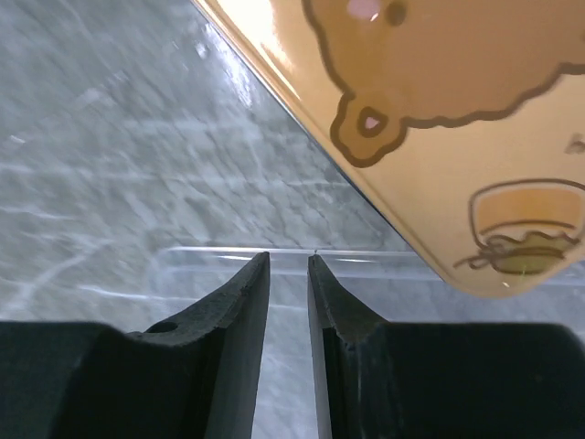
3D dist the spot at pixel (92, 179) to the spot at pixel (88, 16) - 8.7 cm
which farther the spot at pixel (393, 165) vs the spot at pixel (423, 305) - The spot at pixel (423, 305)
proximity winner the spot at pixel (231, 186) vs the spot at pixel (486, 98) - The spot at pixel (486, 98)
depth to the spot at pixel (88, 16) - 18.2 cm
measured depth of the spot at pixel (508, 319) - 18.2 cm
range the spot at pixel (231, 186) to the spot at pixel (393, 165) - 10.5 cm
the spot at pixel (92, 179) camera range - 21.1 cm
